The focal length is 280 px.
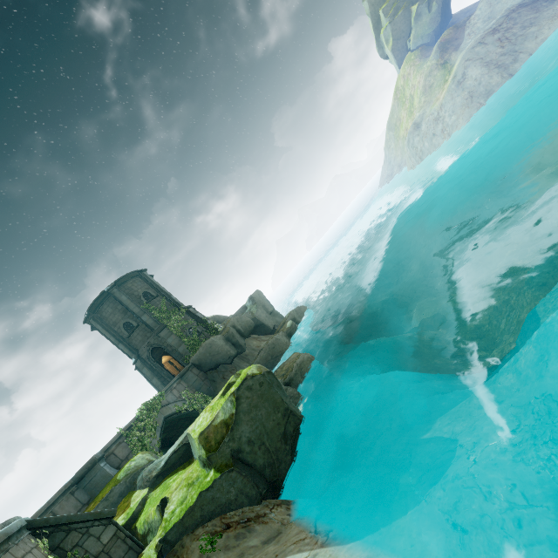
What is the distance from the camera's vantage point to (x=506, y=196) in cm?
2078

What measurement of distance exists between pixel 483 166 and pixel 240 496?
29.4 metres

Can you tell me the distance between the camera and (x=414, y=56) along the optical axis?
154 ft

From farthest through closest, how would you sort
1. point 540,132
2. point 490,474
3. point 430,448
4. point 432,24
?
1. point 432,24
2. point 540,132
3. point 430,448
4. point 490,474

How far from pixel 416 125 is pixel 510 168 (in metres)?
17.6

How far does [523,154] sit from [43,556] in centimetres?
3269

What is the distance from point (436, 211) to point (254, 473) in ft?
92.2

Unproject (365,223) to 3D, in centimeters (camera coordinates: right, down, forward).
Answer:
(2023, -1291, 6506)

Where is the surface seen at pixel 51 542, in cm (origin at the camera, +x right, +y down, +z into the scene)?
(-569, 658, 696)

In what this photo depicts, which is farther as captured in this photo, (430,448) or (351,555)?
(430,448)

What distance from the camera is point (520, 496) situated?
12.2ft

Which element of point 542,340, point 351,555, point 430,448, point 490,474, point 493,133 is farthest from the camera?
point 493,133

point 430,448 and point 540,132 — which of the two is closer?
point 430,448

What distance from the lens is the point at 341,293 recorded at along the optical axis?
56062mm

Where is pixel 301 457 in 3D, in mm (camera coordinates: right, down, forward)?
(783, 6276, 9820)

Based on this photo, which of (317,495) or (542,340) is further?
(317,495)

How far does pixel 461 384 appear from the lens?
8578 millimetres

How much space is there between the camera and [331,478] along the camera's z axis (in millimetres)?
8281

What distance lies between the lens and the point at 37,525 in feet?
22.9

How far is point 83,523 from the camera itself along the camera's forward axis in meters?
7.41

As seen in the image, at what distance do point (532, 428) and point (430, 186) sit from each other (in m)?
34.4

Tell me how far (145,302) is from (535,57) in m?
38.6

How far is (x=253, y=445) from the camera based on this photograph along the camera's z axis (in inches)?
307
